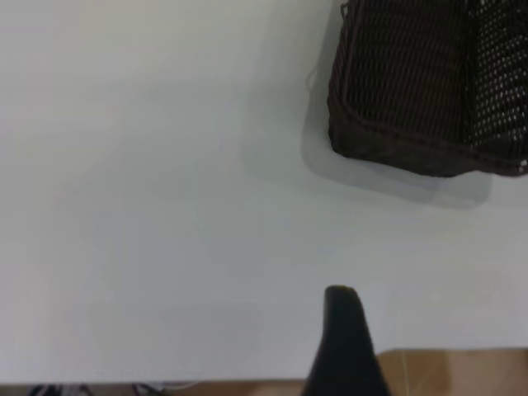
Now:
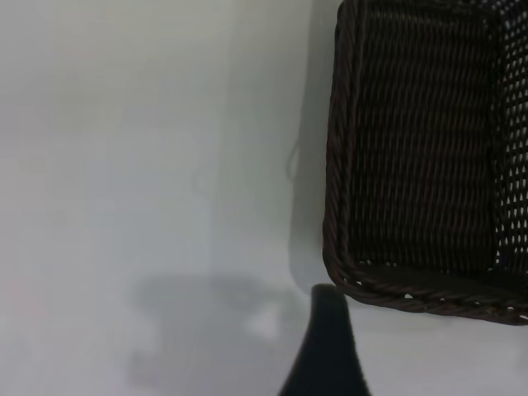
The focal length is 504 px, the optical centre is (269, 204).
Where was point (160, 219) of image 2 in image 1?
[206, 103]
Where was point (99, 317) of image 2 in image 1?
[152, 159]
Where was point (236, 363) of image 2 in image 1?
[252, 206]
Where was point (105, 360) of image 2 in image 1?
[153, 188]
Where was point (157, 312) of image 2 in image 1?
[196, 163]
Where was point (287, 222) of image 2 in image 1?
[302, 118]
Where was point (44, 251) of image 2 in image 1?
[119, 109]
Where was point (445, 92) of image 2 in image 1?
[432, 42]
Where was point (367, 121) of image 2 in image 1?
[371, 54]
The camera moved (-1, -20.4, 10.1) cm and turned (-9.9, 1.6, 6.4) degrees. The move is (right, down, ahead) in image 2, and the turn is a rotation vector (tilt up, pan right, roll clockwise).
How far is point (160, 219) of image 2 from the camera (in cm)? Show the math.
In image 1: (206, 103)
Lens distortion: small
Corrected for the turn = (206, 103) rotated by (9.9, -1.6, -6.4) degrees = (172, 17)
Parallax in y = 17 - 219 = -202 px
Pixels from centre = 17 - 204 = -187 px
Depth = (focal length * move down - pixels from centre * move ahead) / parallax = (504 * (-20.4) - (-187) * 10.1) / (-202) = (-10281.6 - (-1888.7)) / (-202) = -8392.9 / (-202) = 41.5 cm
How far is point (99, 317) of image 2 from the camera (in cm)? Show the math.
In image 1: (152, 159)
Lens distortion: small
Corrected for the turn = (152, 159) rotated by (9.9, -1.6, -6.4) degrees = (124, 83)
Parallax in y = 83 - 317 = -234 px
Pixels from centre = 83 - 204 = -121 px
Depth = (focal length * move down - pixels from centre * move ahead) / parallax = (504 * (-20.4) - (-121) * 10.1) / (-234) = (-10281.6 - (-1222.1)) / (-234) = -9059.5 / (-234) = 38.7 cm
